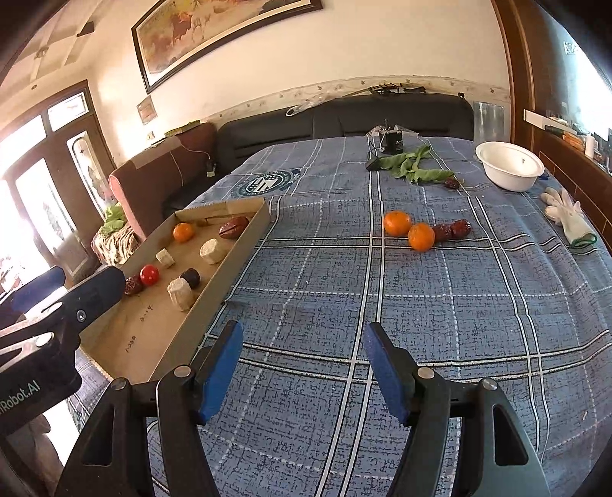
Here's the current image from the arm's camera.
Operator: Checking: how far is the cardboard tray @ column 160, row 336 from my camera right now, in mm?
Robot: 215
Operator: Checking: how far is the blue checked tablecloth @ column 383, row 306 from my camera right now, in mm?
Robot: 196
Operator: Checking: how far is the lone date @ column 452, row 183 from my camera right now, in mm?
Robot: 313
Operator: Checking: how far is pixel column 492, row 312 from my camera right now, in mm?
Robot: 156
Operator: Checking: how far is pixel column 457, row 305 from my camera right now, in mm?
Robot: 175
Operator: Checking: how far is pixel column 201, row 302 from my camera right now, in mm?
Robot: 203
